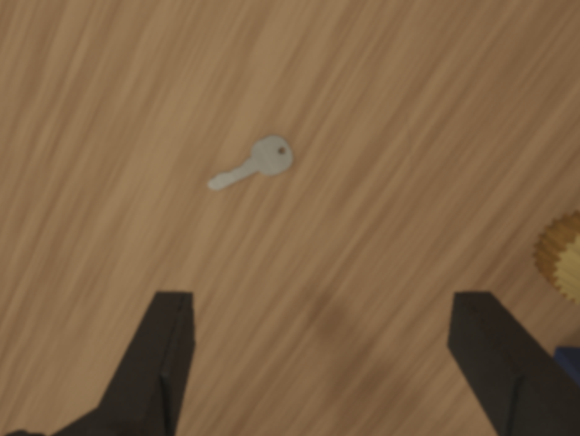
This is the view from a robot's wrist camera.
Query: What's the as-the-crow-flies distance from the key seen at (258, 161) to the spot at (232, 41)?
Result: 61mm.
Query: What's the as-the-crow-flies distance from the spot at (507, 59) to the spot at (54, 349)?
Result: 301mm.
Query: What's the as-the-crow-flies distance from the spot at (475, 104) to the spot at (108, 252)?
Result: 210mm.
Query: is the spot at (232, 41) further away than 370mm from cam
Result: No.
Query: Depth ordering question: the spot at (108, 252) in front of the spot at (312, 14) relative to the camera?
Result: No.
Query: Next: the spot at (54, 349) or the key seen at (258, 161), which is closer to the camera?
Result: The key seen at (258, 161).
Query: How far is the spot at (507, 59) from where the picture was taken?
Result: 214mm.
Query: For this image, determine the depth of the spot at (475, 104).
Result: 223mm.
